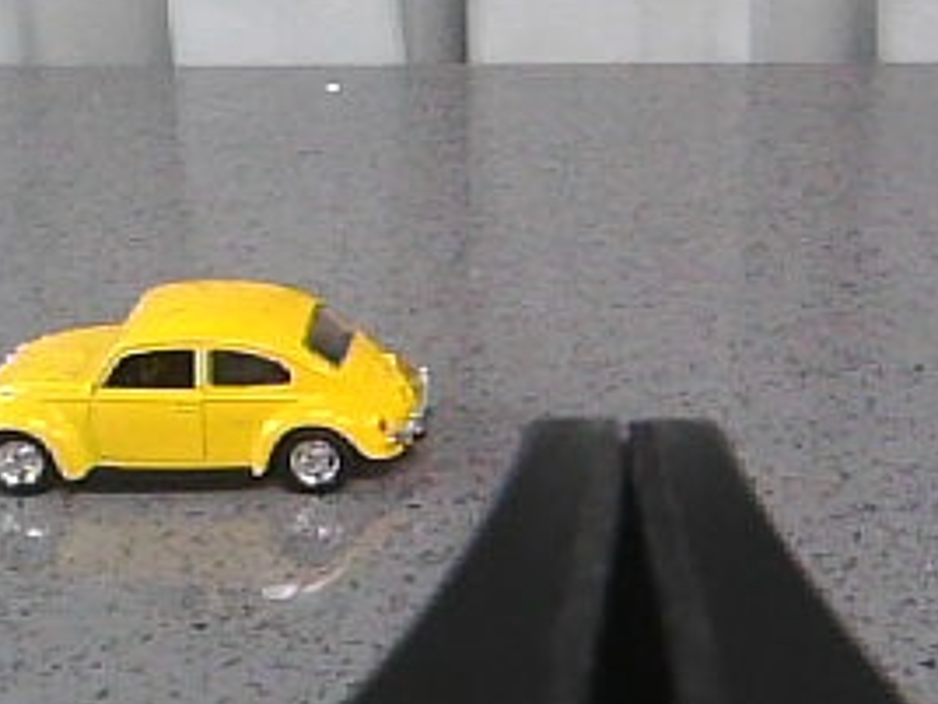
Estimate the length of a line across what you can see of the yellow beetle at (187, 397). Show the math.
True span ≈ 4.5 cm
Edge pixels: (187, 281), (187, 467)
Span in the image = 467 − 281 = 186 px
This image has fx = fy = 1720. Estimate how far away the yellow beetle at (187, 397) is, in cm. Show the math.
Depth = focal length × true span ÷ span in the image = 1720 × 4.5 ÷ 186 = 41.6 cm
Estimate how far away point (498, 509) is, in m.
0.098
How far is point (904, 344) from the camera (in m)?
0.486
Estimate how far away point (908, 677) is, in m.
0.338
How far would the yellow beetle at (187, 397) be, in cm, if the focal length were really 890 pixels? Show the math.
Depth = focal length × true span ÷ span in the image = 890 × 4.5 ÷ 186 = 21.5 cm
